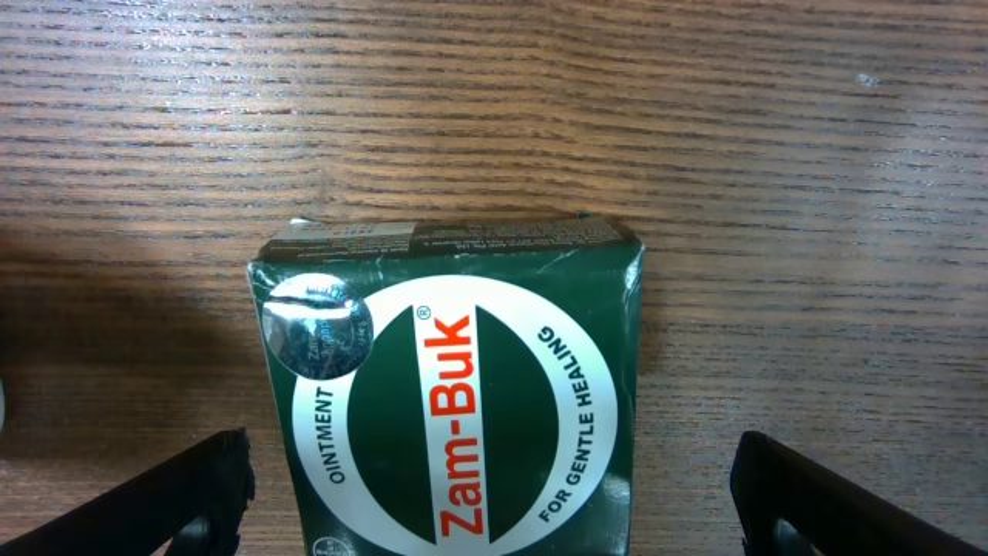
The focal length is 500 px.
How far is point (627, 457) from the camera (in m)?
0.089
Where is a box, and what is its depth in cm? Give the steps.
Position in the image: (451, 329)
Endpoints: (274, 386), (635, 386)
Size in pixels = 635 - 274 = 361 px
Physical size: about 6.0 cm
Distance from the camera = focal length * physical size / size in pixels = 500 * 6.0 / 361 = 8.3 cm
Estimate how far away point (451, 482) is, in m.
0.089
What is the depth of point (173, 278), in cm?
10.2
